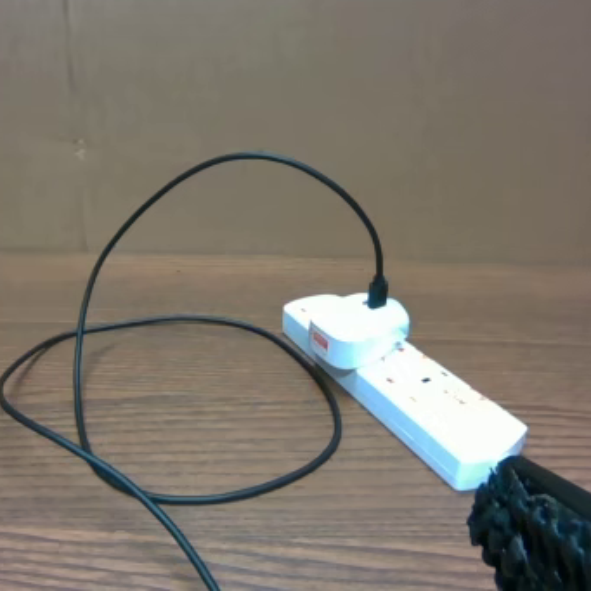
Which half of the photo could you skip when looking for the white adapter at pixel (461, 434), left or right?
Left.
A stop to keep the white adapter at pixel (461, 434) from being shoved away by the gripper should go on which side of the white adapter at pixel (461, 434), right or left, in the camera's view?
Right.
